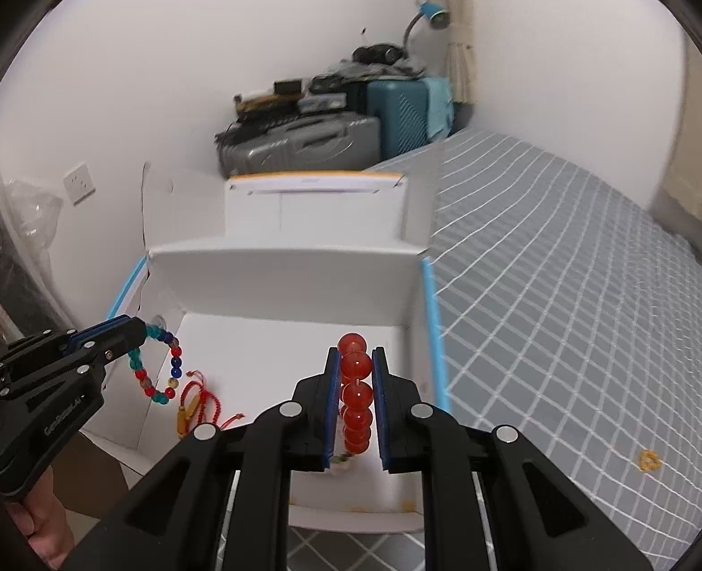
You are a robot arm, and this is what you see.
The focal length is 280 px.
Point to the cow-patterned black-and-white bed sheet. No cow-patterned black-and-white bed sheet in this image
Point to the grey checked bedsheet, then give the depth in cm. (577,288), 39.6 centimetres
